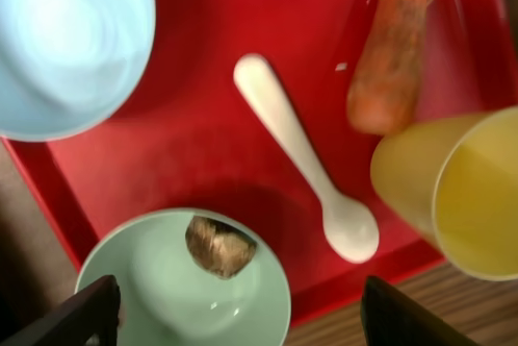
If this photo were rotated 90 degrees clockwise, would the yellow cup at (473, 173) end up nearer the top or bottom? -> bottom
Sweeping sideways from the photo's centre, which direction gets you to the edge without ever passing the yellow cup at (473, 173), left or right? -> left
